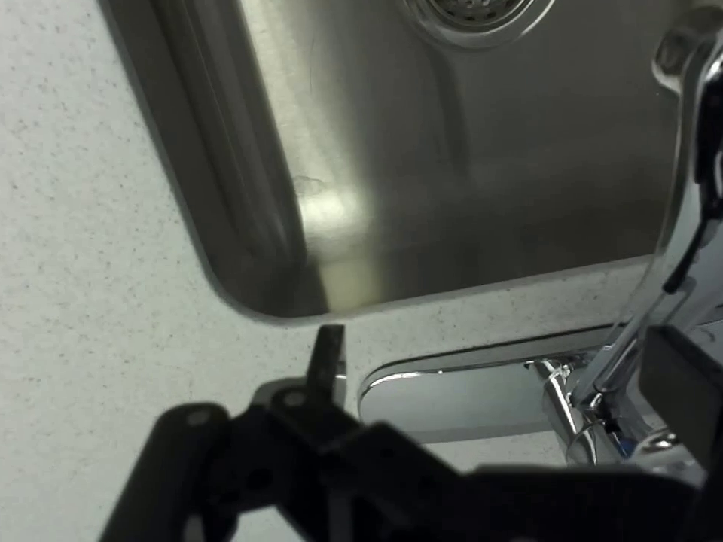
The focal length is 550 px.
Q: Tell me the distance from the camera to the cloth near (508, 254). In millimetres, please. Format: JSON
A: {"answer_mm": null}
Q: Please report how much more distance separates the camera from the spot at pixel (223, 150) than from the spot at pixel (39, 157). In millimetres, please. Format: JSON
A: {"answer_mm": 117}
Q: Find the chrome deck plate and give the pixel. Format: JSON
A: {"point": [457, 400]}
